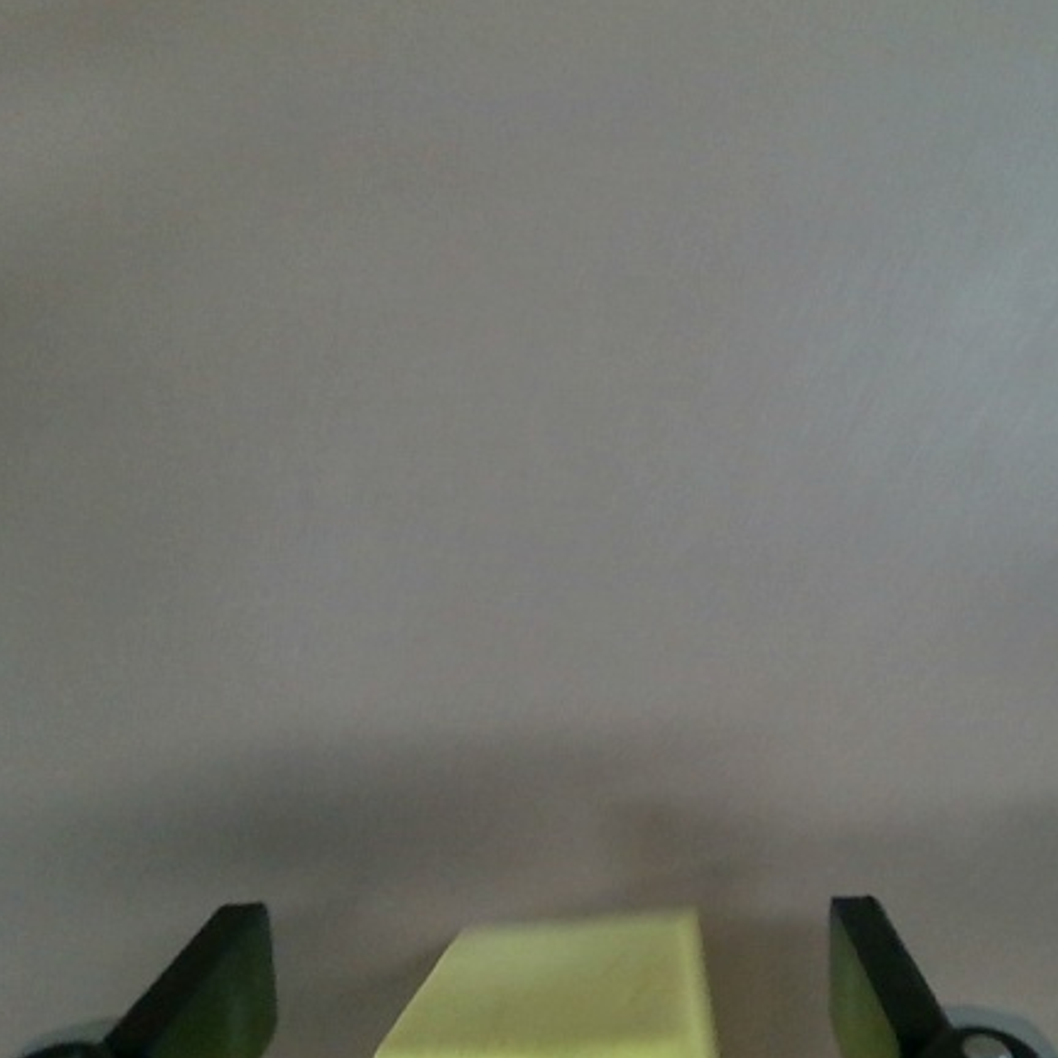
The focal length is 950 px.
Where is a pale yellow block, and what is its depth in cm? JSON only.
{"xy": [549, 1034], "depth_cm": 17.0}
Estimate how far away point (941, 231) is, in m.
0.22
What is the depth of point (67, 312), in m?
0.25
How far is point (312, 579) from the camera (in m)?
0.24
